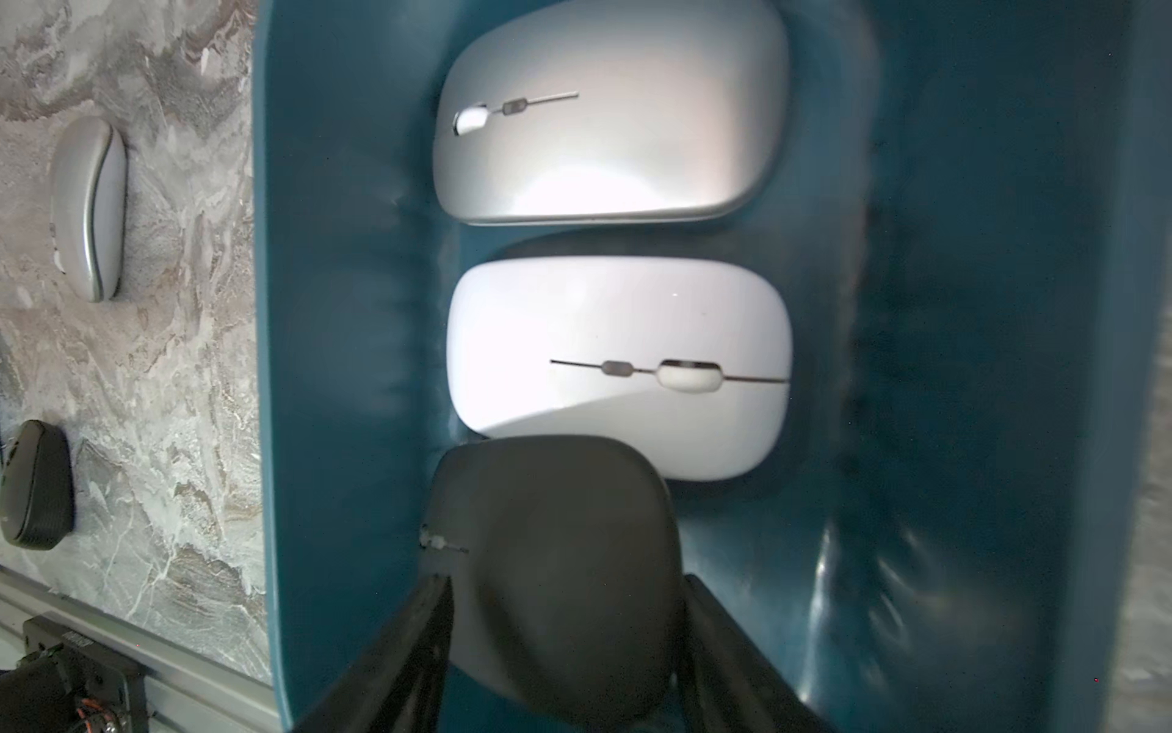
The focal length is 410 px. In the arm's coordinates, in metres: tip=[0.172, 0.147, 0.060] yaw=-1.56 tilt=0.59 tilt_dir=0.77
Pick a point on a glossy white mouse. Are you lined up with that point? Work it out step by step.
Glossy white mouse: at (621, 355)
Where the gripper would land: (565, 594)
Gap right in the picture ~ 0.007 m
Gap up in the picture ~ 0.051 m
Picture right, in the arm's axes = (cos(yaw), sin(yaw)) = (cos(-1.56), sin(-1.56)) = (0.011, -1.000)
Picture up, in the arm's axes = (-sin(yaw), cos(yaw)) = (1.000, 0.011)
Move = gap right * picture right + gap up * picture up = 0.007 * (0.011, -1.000) + 0.051 * (1.000, 0.011) = (0.051, -0.006) m
New position = tip + move = (0.172, 0.147) + (0.051, -0.006) = (0.223, 0.141) m
Length of the move = sqrt(0.051**2 + (-0.006)**2) = 0.051 m
Lined up (within 0.02 m)? 0.051 >= 0.02, so no
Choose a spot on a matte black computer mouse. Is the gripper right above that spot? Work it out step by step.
Matte black computer mouse: at (558, 521)
Where the gripper would land: (565, 594)
Gap right in the picture ~ -0.001 m
Gap up in the picture ~ 0.016 m
Picture right, in the arm's axes = (cos(yaw), sin(yaw)) = (cos(-1.56), sin(-1.56)) = (0.011, -1.000)
Picture up, in the arm's axes = (-sin(yaw), cos(yaw)) = (1.000, 0.011)
Move = gap right * picture right + gap up * picture up = -0.001 * (0.011, -1.000) + 0.016 * (1.000, 0.011) = (0.016, 0.001) m
New position = tip + move = (0.172, 0.147) + (0.016, 0.001) = (0.188, 0.148) m
Length of the move = sqrt(0.016**2 + 0.001**2) = 0.016 m
Lined up (within 0.02 m)? 0.016 < 0.02, so yes
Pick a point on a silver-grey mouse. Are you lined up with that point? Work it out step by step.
Silver-grey mouse: at (608, 120)
Where the gripper would land: (565, 594)
Gap right in the picture ~ 0.002 m
Gap up in the picture ~ 0.110 m
Picture right, in the arm's axes = (cos(yaw), sin(yaw)) = (cos(-1.56), sin(-1.56)) = (0.011, -1.000)
Picture up, in the arm's axes = (-sin(yaw), cos(yaw)) = (1.000, 0.011)
Move = gap right * picture right + gap up * picture up = 0.002 * (0.011, -1.000) + 0.110 * (1.000, 0.011) = (0.110, -0.001) m
New position = tip + move = (0.172, 0.147) + (0.110, -0.001) = (0.282, 0.146) m
Length of the move = sqrt(0.110**2 + (-0.001)**2) = 0.110 m
Lined up (within 0.02 m)? 0.110 >= 0.02, so no
